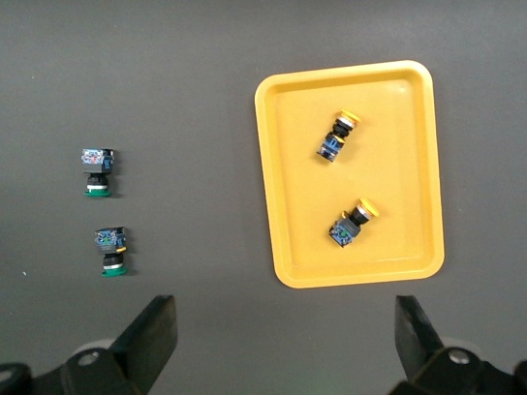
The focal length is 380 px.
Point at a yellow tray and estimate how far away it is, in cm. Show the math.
Position in the image: (385, 165)
Edge pixels: (341, 68), (360, 283)
Span in the image = √((360 − 341)² + (283 − 68)²) = 216 px
Real span ≈ 33.2 cm
Depth = focal length × real span / span in the image = 380 × 33.2 / 216 = 58.4 cm
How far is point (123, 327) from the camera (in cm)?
65.9
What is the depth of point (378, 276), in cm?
58.7
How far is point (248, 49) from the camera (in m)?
0.589
